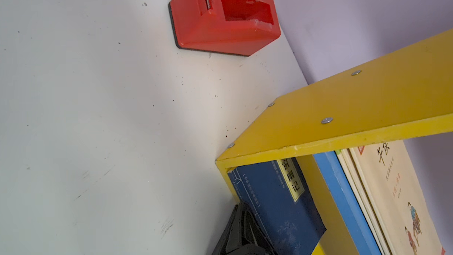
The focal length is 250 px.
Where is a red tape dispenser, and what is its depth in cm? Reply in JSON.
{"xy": [224, 21], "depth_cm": 30.4}
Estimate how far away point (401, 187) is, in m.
0.298
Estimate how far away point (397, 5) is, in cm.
40.7
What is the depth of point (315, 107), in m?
0.300
